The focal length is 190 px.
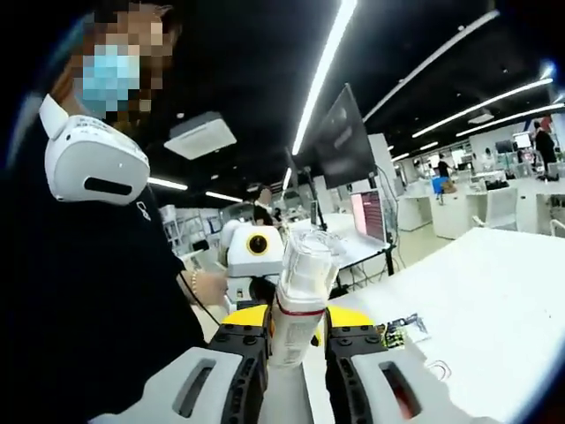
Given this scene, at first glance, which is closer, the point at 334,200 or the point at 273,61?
the point at 273,61

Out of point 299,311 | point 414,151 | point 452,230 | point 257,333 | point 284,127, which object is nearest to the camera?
point 257,333

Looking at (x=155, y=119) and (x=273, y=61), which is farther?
(x=155, y=119)

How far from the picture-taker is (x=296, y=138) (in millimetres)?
3796

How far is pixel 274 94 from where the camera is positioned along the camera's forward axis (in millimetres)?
2205

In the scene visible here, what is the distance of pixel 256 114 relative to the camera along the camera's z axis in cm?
261.0

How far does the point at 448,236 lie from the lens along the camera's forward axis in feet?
6.904

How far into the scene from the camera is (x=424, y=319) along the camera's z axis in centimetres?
37.8

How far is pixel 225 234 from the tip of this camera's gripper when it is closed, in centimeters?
16.3

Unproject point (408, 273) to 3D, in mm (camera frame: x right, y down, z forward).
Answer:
(501, 232, 675)

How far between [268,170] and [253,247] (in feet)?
17.254

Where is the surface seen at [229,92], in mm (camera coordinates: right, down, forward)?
(-813, -1641, 1877)

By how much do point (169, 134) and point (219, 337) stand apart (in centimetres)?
294.5

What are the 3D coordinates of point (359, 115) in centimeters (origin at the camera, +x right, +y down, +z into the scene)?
(22.8, -35.9, 53.7)

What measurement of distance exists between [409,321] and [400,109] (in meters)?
4.420

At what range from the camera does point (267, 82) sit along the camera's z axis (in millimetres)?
1906

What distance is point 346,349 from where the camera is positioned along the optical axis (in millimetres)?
63

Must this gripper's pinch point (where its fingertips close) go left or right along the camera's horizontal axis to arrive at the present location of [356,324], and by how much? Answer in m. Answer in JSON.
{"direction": "right", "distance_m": 0.021}

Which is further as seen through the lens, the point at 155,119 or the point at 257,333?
the point at 155,119

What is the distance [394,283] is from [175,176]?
4721mm

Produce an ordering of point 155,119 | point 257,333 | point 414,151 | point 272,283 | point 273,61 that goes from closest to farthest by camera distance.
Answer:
1. point 257,333
2. point 272,283
3. point 273,61
4. point 155,119
5. point 414,151

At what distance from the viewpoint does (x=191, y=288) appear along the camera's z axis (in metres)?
0.288

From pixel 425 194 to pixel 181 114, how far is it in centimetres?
394.9

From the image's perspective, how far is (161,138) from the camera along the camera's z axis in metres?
2.145

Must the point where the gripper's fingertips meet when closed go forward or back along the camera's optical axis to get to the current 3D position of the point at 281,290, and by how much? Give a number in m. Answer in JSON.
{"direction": "back", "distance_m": 0.027}

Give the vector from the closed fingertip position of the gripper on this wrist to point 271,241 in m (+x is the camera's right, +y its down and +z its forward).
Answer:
(-0.038, -0.029, 0.101)

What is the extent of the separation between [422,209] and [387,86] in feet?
8.009
